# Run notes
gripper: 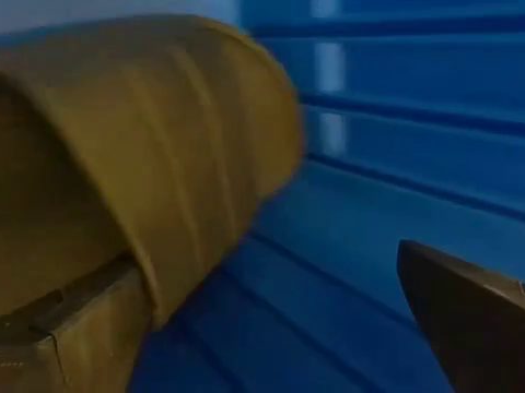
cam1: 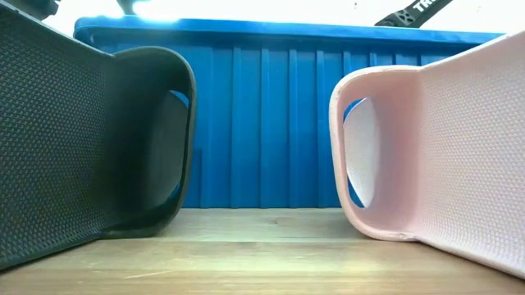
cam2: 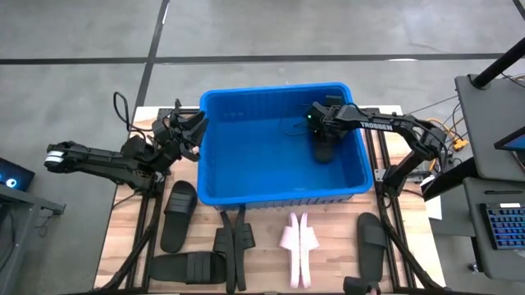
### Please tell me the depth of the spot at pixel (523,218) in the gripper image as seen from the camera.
12.4 cm.

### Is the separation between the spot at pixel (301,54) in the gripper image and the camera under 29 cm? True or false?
True.

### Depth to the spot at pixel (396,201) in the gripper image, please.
15.6 cm.

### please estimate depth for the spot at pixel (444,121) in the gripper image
13.2 cm.

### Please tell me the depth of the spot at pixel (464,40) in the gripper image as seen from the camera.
11.8 cm.

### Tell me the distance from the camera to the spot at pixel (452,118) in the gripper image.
12.9 cm.

